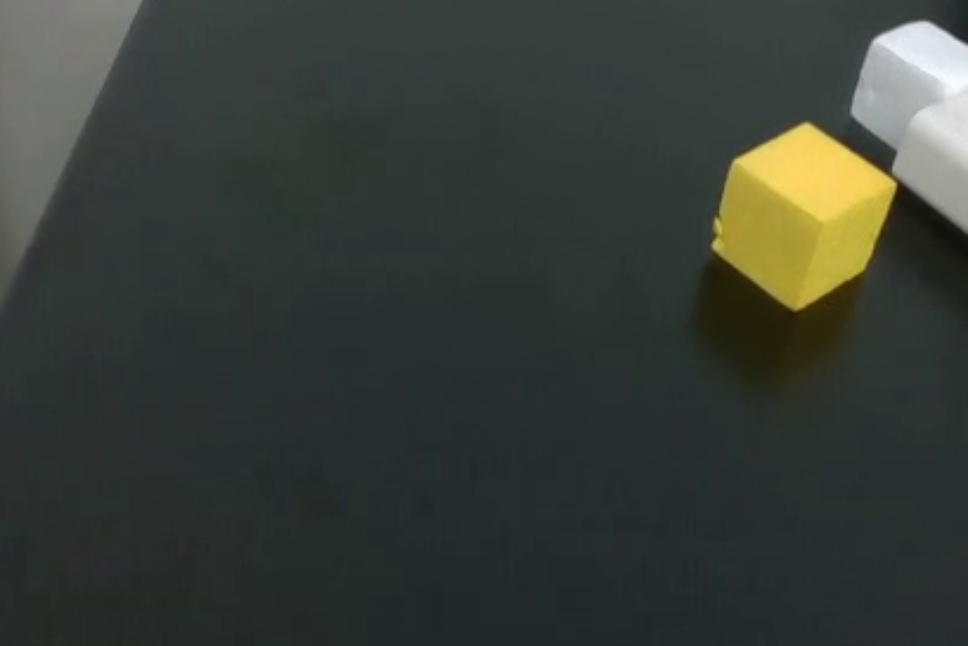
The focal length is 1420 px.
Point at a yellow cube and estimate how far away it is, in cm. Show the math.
Location: (805, 204)
Edges: (756, 280), (844, 148)
Apparent span = √((844 − 756)² + (280 − 148)²) = 159 px
Physical span ≈ 4.9 cm
Depth = focal length × physical span ÷ apparent span = 1420 × 4.9 ÷ 159 = 43.8 cm
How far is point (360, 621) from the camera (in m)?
0.331
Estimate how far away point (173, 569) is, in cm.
33.6
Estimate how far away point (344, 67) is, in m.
0.509
